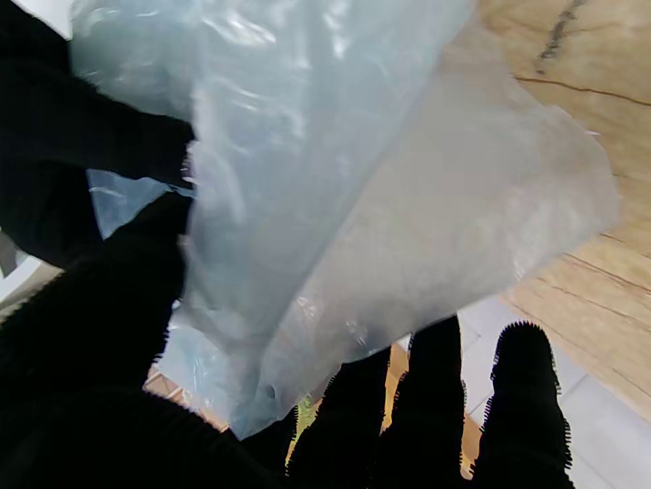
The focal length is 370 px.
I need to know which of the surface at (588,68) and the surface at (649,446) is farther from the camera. The surface at (649,446)
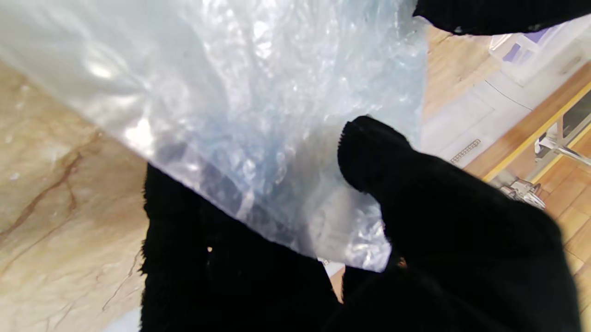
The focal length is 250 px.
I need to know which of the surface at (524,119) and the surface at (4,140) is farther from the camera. The surface at (524,119)
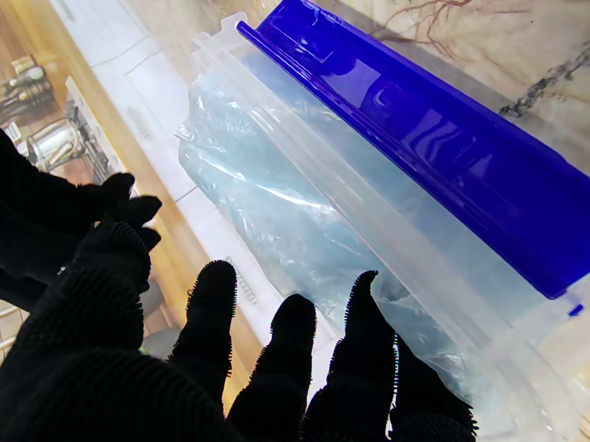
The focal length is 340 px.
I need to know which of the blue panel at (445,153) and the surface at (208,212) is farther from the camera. The surface at (208,212)
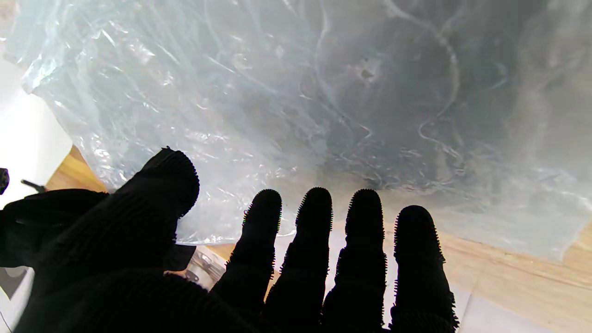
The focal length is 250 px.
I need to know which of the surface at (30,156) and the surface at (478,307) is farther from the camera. The surface at (30,156)
